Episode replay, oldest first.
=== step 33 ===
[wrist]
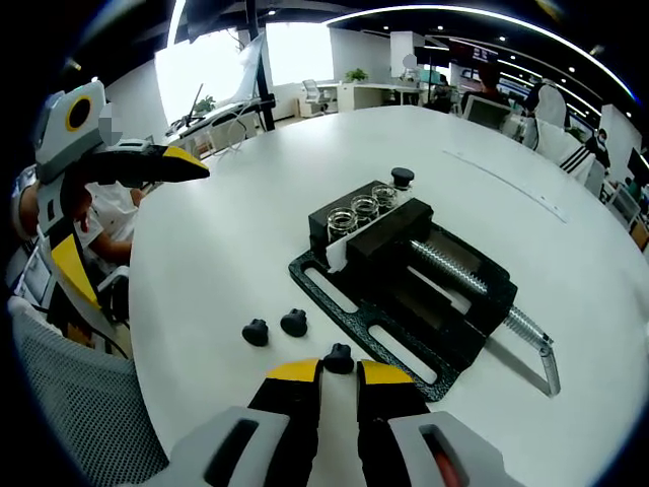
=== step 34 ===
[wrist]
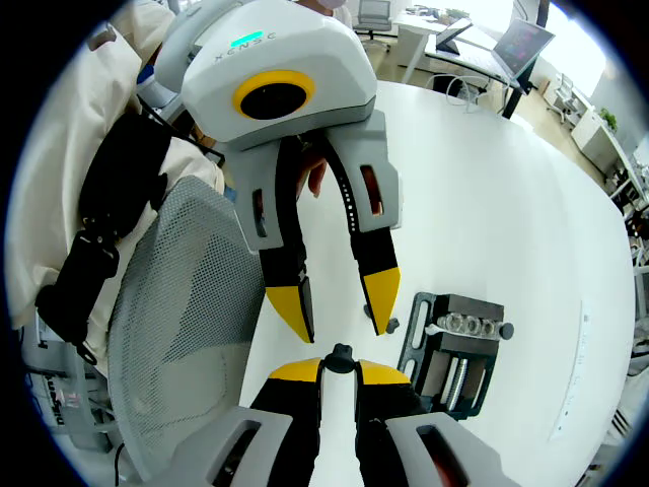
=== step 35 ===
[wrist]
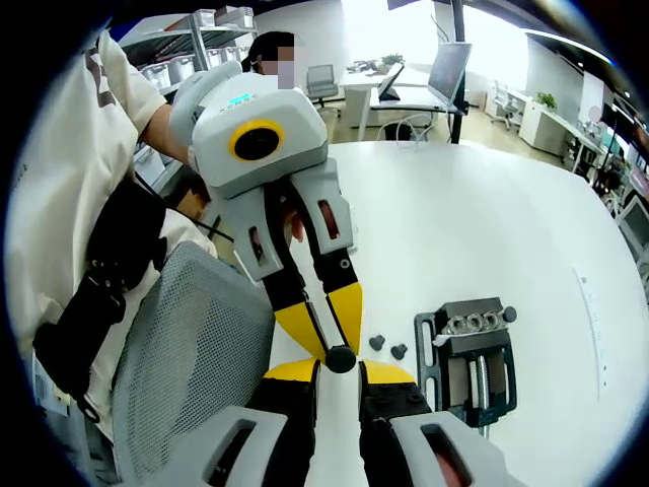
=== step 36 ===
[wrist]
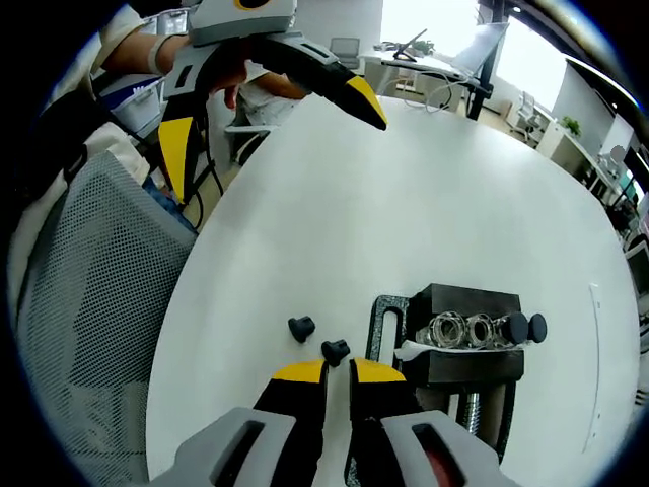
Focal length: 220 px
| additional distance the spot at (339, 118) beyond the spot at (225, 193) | 3.9 in. |
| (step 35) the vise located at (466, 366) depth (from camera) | 7.2 in. |
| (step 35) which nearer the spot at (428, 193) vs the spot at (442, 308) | The spot at (442, 308). |
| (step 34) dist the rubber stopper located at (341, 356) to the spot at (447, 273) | 7.9 in. |
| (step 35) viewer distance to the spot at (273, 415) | 2.0 in. |
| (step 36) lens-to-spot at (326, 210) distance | 8.2 in. |
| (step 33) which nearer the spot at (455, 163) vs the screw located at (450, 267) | The screw located at (450, 267). |
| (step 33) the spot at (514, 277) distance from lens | 6.1 in. |
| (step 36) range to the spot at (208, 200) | 50.2 in. |
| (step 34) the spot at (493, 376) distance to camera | 8.0 in. |
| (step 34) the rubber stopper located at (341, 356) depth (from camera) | 4.8 in. |
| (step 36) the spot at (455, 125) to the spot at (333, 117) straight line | 10.6 in. |
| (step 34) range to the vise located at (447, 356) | 7.9 in. |
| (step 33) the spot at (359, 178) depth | 11.2 in. |
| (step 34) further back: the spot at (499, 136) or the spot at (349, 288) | The spot at (499, 136). |
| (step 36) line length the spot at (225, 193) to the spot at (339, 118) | 9.5 in. |
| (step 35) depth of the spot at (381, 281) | 11.6 in. |
